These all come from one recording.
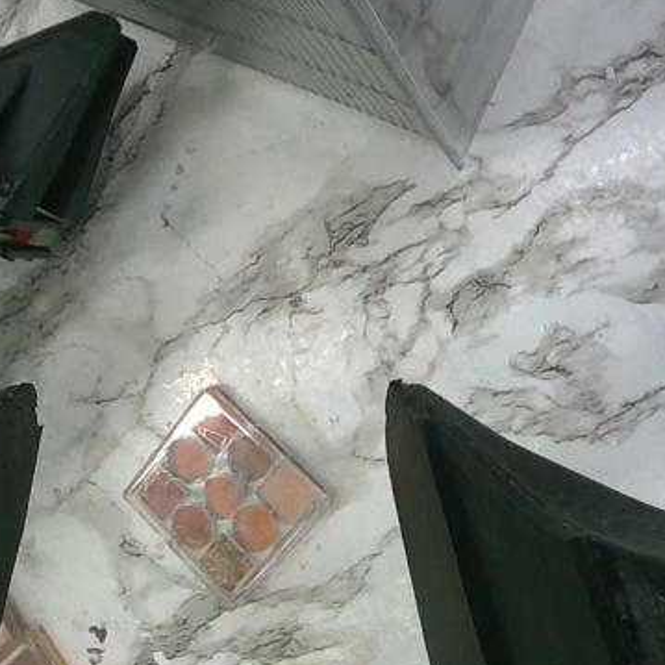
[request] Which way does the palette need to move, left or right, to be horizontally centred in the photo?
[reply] right
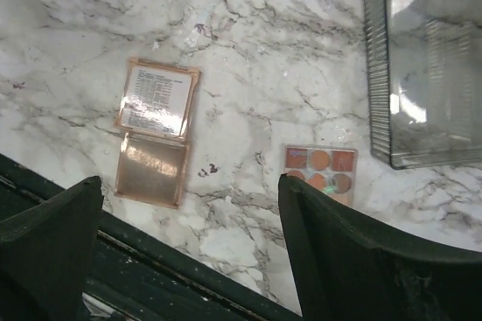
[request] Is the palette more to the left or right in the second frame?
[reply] right
